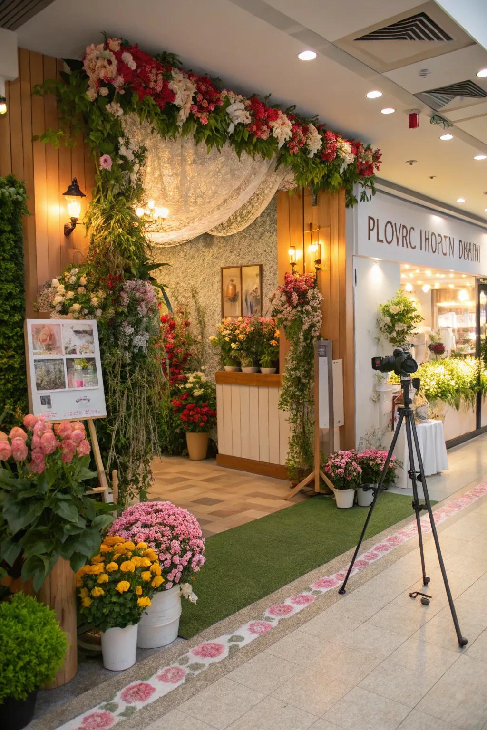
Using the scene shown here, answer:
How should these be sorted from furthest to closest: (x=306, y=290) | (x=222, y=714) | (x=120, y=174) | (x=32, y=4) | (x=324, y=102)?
(x=306, y=290)
(x=324, y=102)
(x=120, y=174)
(x=32, y=4)
(x=222, y=714)

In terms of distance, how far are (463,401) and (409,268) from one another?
6.67 ft

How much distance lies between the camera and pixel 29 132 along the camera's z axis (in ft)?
11.6

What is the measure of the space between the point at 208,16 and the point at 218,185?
4.87ft

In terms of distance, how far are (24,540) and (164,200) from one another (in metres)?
2.86

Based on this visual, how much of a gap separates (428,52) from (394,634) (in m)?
3.36

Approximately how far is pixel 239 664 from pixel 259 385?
3.94 m

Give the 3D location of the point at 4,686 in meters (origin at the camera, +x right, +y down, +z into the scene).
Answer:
(-0.87, 1.17, 2.22)

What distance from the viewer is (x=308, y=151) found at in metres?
4.96

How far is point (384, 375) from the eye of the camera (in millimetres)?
6297

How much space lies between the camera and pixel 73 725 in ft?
7.84

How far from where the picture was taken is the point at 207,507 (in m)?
5.42

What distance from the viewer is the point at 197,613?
3.34 m

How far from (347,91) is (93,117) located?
6.16 feet

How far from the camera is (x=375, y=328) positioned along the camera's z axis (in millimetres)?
6262

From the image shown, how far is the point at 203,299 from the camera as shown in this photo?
25.2 ft

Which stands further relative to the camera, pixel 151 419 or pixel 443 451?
pixel 443 451

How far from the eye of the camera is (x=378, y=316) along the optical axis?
20.7 feet

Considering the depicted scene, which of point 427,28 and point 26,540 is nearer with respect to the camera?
point 26,540

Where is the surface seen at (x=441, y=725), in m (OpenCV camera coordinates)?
(0.76, 1.38, 2.35)

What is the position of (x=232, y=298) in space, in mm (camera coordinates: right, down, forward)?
(-128, -802, 7336)

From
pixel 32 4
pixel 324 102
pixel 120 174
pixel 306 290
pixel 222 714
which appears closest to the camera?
pixel 222 714
